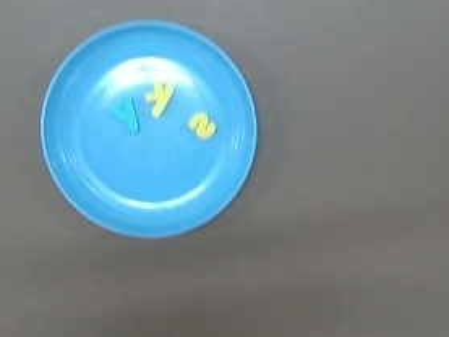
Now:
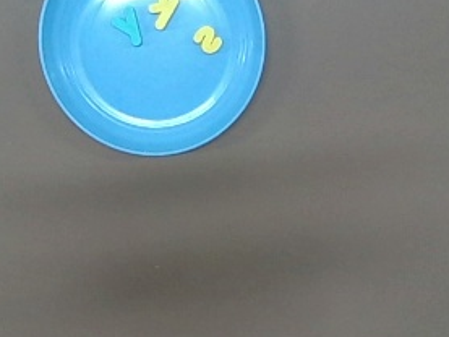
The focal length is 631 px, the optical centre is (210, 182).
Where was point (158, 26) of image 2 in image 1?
[154, 114]
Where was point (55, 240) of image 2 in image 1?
[56, 321]
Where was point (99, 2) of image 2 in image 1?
[98, 92]
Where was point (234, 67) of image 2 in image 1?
[227, 151]
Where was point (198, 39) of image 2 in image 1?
[193, 125]
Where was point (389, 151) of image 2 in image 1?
[381, 228]
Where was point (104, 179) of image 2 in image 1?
[104, 260]
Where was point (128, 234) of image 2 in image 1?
[128, 313]
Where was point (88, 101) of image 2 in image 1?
[88, 185]
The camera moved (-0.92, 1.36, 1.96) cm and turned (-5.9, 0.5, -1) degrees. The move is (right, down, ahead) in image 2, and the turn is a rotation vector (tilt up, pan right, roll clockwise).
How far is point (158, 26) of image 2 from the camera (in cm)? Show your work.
Match in image 1: (154, 114)
Lens distortion: small
With the camera's turn undone = (154, 114) rotated by (5.9, -0.5, 1) degrees = (149, 46)
Shift in y = 46 − 26 = 20 px
Pixels from centre = 46 − 182 = -136 px
Depth = (focal length × move down − pixels from centre × move ahead) ÷ shift = (631 × 1.36 − (-136) × 1.96) ÷ 20 = (858.16 − (-266.56)) ÷ 20 = 1124.72 ÷ 20 = 56.2 cm
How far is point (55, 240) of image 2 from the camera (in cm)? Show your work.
Match in image 1: (56, 321)
Lens distortion: small
With the camera's turn undone = (56, 321) rotated by (5.9, -0.5, 1) degrees = (51, 252)
Shift in y = 252 − 240 = 12 px
Pixels from centre = 252 − 182 = 70 px
Depth = (focal length × move down − pixels from centre × move ahead) ÷ shift = (631 × 1.36 − 70 × 1.96) ÷ 12 = (858.16 − 137.2) ÷ 12 = 720.96 ÷ 12 = 60.1 cm
